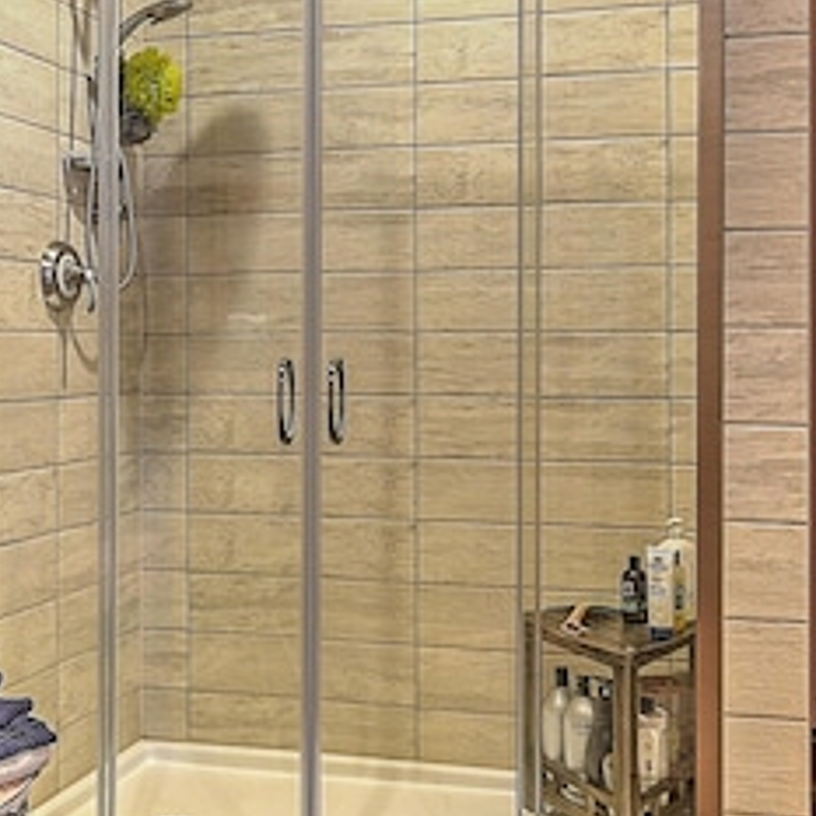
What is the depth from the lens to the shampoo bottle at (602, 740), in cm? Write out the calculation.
Edge pixels: (605, 680), (598, 787)
Real size across the view ~ 21.8 cm
Apparent size = sqrt((605 - 598)**2 + (787 - 680)**2) = 107 px
Focal length ~ 1350 px
Depth = focal length * real size / apparent size = 1350 * 21.8 / 107 = 275.0 cm
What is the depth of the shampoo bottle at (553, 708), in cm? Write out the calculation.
Edge pixels: (559, 666), (550, 762)
Real size across the view ~ 20.2 cm
Apparent size = sqrt((559 - 550)**2 + (762 - 666)**2) = 96 px
Depth = focal length * real size / apparent size = 1350 * 20.2 / 96 = 284.1 cm
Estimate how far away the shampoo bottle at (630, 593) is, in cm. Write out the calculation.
Edge pixels: (633, 554), (633, 624)
Real size across the view ~ 14.2 cm
Apparent size = 624 - 554 = 70 px
Depth = focal length * real size / apparent size = 1350 * 14.2 / 70 = 273.9 cm
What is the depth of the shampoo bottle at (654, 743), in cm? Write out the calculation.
Edge pixels: (652, 695), (652, 787)
Real size across the view ~ 17.8 cm
Apparent size = 787 - 695 = 92 px
Depth = focal length * real size / apparent size = 1350 * 17.8 / 92 = 261.2 cm
